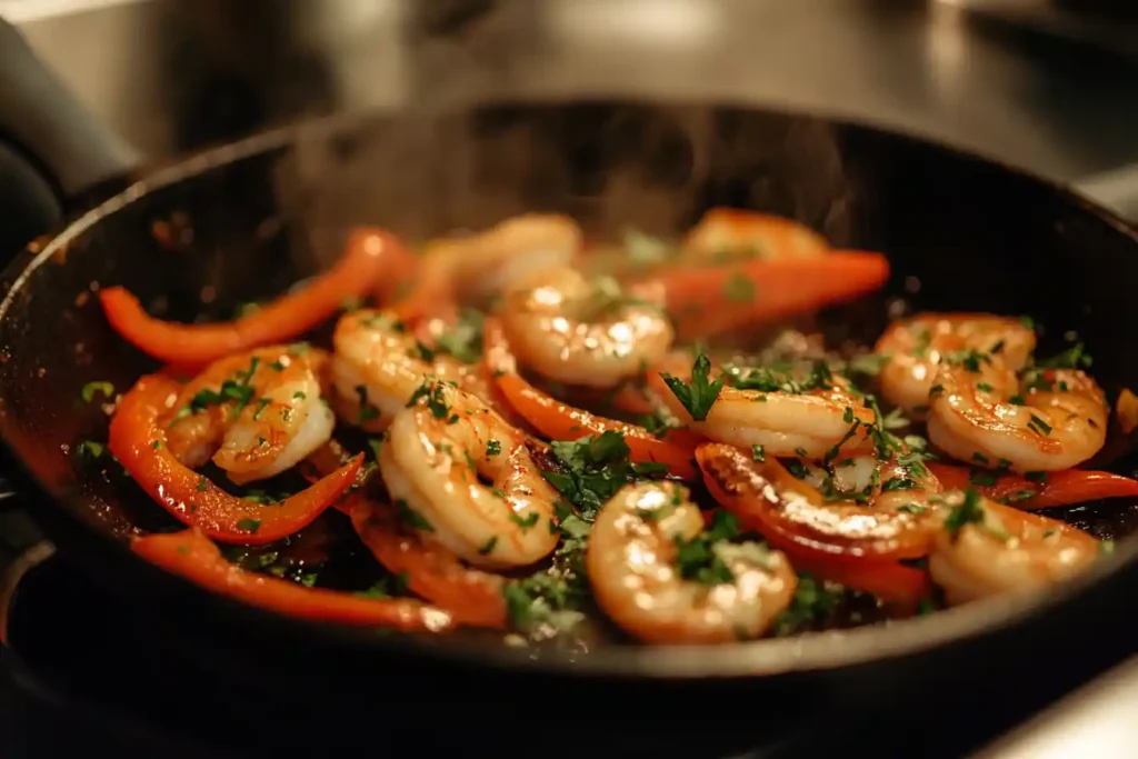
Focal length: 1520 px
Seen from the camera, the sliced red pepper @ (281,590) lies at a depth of 0.33 meters.
